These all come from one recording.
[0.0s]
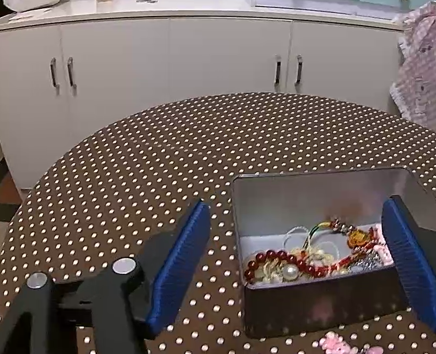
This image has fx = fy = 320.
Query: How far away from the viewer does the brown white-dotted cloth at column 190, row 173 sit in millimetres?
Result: ~339mm.
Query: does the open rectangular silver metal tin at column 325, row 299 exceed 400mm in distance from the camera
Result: No.
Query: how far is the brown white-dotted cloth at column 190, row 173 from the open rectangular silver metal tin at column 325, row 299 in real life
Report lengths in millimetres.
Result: ~207mm.
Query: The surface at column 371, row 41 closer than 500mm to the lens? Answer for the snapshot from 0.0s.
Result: No.
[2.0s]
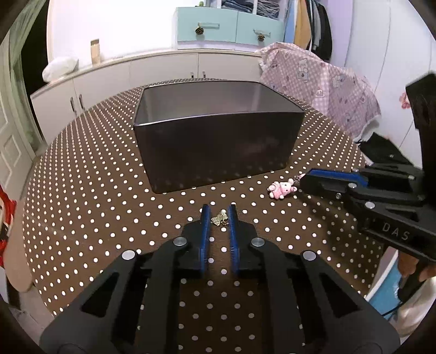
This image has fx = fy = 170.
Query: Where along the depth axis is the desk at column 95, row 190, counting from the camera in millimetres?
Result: ~132mm.
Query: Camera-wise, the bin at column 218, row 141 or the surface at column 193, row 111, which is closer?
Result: The bin at column 218, row 141.
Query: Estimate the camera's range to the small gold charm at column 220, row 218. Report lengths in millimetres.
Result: ~126mm.
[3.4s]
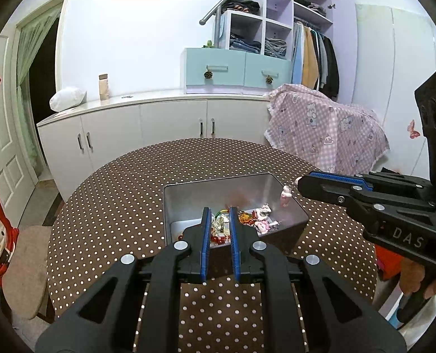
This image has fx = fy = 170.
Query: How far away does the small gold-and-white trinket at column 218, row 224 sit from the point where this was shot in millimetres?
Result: ~221mm.
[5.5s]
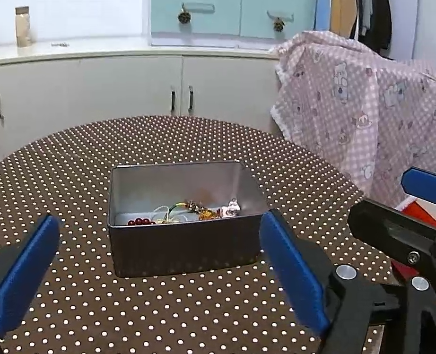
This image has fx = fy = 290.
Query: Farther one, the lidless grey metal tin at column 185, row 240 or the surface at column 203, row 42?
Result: The surface at column 203, row 42.
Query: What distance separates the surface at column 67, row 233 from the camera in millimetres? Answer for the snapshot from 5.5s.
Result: ~283mm.
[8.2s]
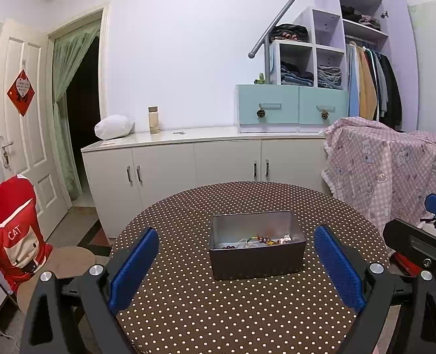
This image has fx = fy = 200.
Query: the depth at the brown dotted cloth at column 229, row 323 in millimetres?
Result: ~215mm.
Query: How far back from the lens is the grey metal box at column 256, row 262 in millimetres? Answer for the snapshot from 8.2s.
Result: ~275mm.
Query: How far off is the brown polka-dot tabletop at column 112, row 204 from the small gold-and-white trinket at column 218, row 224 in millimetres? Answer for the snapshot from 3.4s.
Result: ~178mm.
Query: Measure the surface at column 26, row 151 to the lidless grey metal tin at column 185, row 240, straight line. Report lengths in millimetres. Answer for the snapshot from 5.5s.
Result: ~339mm.
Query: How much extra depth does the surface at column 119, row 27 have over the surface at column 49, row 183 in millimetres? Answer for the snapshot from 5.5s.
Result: ~882mm.
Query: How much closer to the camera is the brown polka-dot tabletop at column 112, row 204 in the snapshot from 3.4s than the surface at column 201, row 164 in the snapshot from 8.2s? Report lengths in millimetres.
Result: 896mm.
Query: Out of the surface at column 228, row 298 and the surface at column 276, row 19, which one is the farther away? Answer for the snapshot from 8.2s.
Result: The surface at column 276, row 19.
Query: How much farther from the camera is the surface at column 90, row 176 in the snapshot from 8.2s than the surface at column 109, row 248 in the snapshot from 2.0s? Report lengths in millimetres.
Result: 1085mm.
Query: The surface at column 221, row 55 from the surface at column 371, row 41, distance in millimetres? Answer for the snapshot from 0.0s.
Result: ~502mm.
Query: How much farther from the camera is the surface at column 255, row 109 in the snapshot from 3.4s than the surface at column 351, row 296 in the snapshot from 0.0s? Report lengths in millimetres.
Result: 832mm.
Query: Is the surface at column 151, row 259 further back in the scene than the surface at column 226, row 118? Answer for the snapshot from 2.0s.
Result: No.
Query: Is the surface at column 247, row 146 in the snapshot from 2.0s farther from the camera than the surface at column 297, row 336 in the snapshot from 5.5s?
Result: No.
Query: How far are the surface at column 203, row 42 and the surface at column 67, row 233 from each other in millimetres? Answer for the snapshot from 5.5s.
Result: ~1007mm.
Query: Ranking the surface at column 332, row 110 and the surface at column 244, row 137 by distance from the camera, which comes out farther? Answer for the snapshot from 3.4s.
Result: The surface at column 244, row 137.
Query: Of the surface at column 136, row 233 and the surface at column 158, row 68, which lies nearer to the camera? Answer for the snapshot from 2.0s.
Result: The surface at column 136, row 233.
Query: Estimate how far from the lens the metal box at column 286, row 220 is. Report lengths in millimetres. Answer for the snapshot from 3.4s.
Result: ~198mm.
